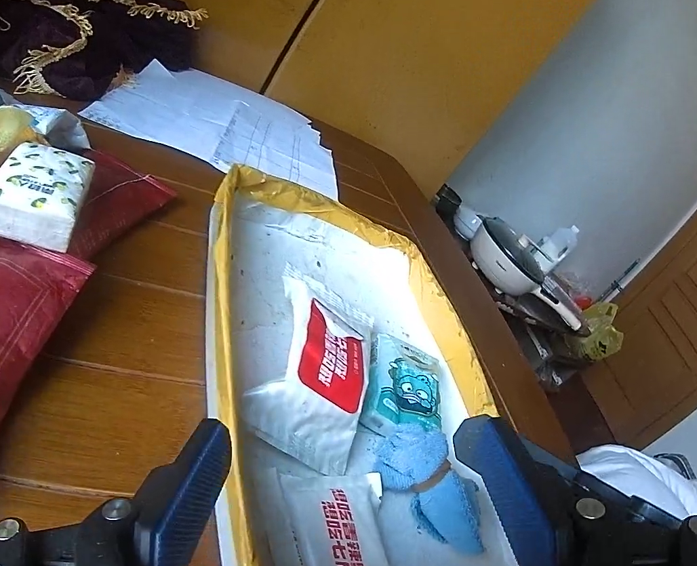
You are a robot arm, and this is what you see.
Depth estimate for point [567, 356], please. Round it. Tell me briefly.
Judging by eye, point [567, 356] is 1.7 m from the camera.
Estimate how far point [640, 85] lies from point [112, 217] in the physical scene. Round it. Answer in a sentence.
The direct distance between point [112, 217] and point [640, 85] works out to 2.0 m.
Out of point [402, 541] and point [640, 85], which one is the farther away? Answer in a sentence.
Of the two, point [402, 541] and point [640, 85], the farther is point [640, 85].
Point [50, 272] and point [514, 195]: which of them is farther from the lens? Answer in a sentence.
Of point [50, 272] and point [514, 195], the one sitting further away is point [514, 195].
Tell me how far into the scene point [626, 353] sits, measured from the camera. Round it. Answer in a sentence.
The estimated depth of point [626, 353] from the camera is 2.3 m.
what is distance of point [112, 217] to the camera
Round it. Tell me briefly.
Measured from the camera, point [112, 217] is 0.2 m away.
